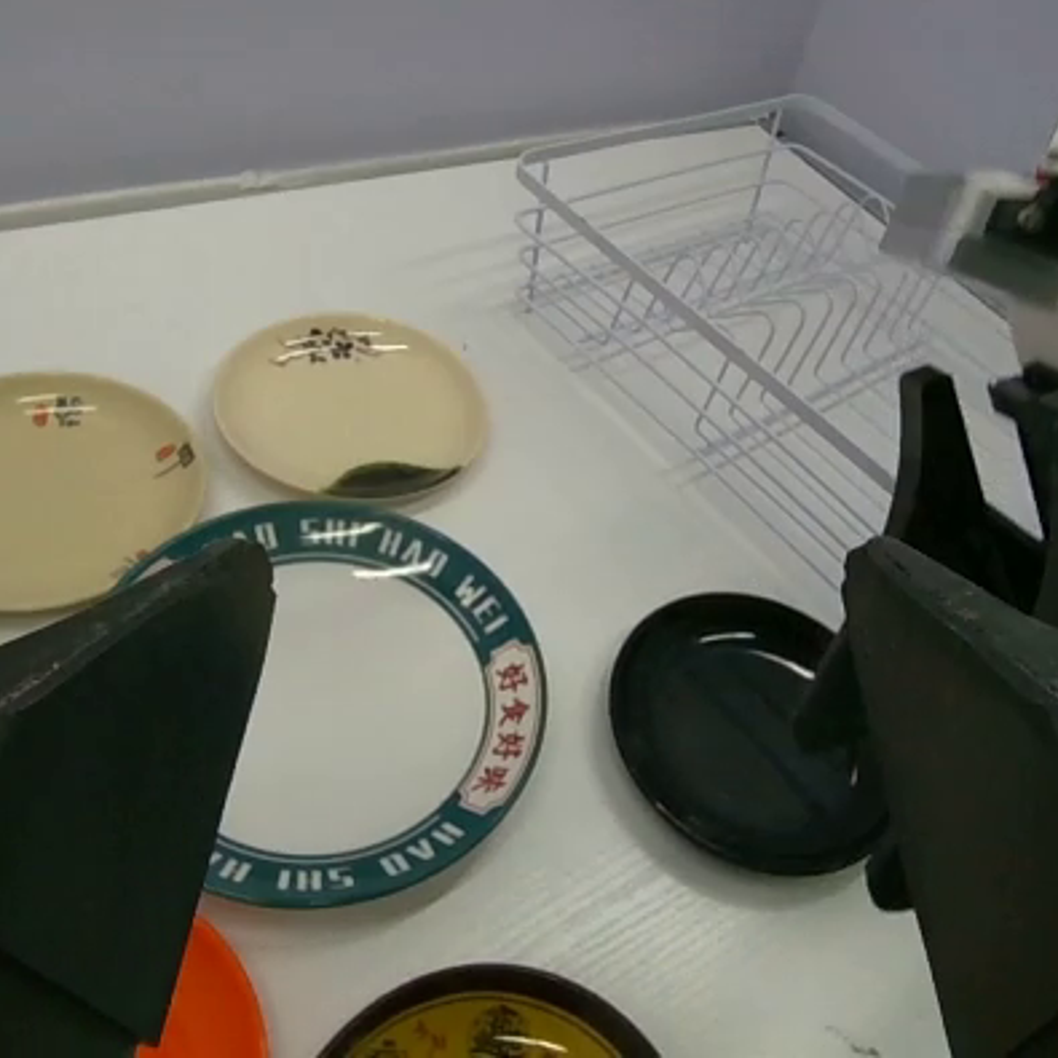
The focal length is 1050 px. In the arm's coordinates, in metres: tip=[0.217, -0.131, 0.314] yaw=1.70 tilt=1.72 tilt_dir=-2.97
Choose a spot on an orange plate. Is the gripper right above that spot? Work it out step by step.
Orange plate: at (218, 1016)
Spot straight below the gripper: below the picture
Gap right in the picture ≈ -0.055 m
Gap up in the picture ≈ 0.028 m
Picture right, in the arm's axes = (cos(yaw), sin(yaw)) = (cos(1.70), sin(1.70)) = (-0.129, 0.992)
Picture up, in the arm's axes = (-sin(yaw), cos(yaw)) = (-0.992, -0.129)
Move = gap right * picture right + gap up * picture up = -0.055 * (-0.129, 0.992) + 0.028 * (-0.992, -0.129) = (-0.021, -0.058) m
Target = tip + move = (0.217, -0.131) + (-0.021, -0.058) = (0.196, -0.189) m
Length of the move = sqrt((-0.021)^2 + (-0.058)^2) = 0.062 m
Lined up (within 0.02 m)? 0.062 >= 0.02, so no
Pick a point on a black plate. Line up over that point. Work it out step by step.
Black plate: at (716, 670)
Spot straight below the gripper: below the picture
Gap right in the picture ≈ 0.141 m
Gap up in the picture ≈ 0.205 m
Picture right, in the arm's axes = (cos(yaw), sin(yaw)) = (cos(1.70), sin(1.70)) = (-0.129, 0.992)
Picture up, in the arm's axes = (-sin(yaw), cos(yaw)) = (-0.992, -0.129)
Move = gap right * picture right + gap up * picture up = 0.141 * (-0.129, 0.992) + 0.205 * (-0.992, -0.129) = (-0.222, 0.113) m
Target = tip + move = (0.217, -0.131) + (-0.222, 0.113) = (-0.005, -0.018) m
Length of the move = sqrt((-0.222)^2 + 0.113^2) = 0.249 m
Lined up already (within 0.02 m)? 0.249 >= 0.02, so no
